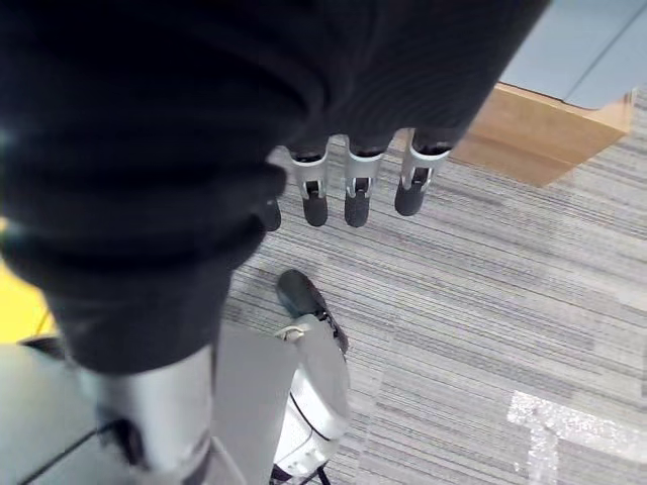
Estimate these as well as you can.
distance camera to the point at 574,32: 0.371 meters
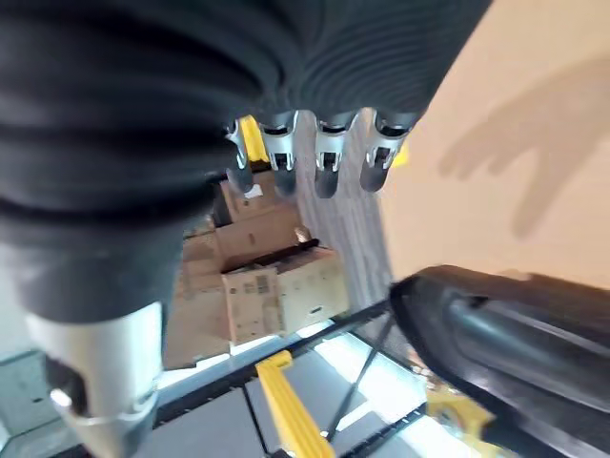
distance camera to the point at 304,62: 0.070 meters
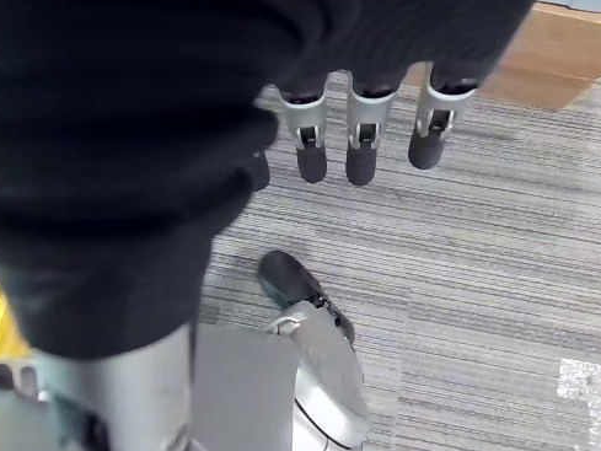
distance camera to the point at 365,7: 0.073 meters
